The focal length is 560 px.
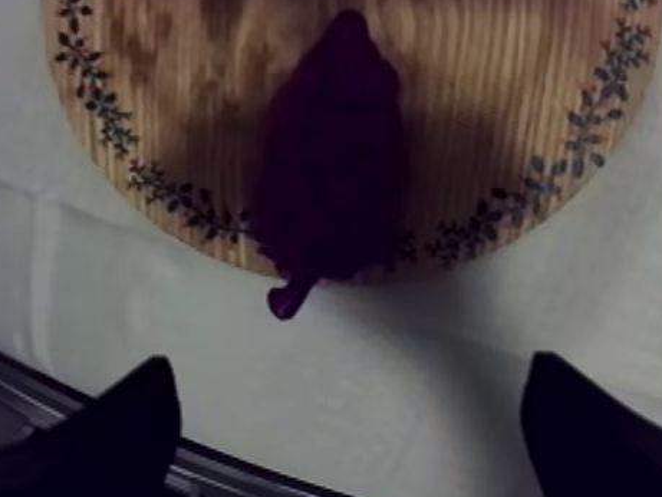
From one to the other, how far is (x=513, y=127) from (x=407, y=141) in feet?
0.158

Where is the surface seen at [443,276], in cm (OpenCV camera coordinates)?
(5.5, 1.4, 27.0)

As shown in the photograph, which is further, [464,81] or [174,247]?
[174,247]

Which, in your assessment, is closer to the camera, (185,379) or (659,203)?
(659,203)

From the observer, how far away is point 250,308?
11.63 inches

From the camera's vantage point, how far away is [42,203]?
0.979ft

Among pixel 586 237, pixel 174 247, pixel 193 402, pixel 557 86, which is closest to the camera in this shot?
pixel 557 86

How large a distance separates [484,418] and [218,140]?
206 mm

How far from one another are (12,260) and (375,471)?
265 millimetres

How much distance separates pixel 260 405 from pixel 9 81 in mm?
242

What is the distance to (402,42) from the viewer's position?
235 millimetres

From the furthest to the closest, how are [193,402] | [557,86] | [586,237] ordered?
[193,402]
[586,237]
[557,86]

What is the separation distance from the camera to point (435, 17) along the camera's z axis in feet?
0.746

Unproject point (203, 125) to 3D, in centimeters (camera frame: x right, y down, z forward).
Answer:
(-6.3, -5.9, 26.3)

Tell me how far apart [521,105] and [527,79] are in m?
0.012

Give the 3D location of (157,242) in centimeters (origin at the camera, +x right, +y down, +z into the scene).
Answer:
(-9.4, -0.4, 29.2)

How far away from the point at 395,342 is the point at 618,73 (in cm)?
17.2

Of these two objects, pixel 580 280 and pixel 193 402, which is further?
pixel 193 402

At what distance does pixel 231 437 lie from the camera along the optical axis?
331mm

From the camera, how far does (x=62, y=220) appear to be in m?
0.300

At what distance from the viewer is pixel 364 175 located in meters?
0.215

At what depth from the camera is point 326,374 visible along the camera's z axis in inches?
11.86

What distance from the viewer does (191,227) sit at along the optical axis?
0.903ft
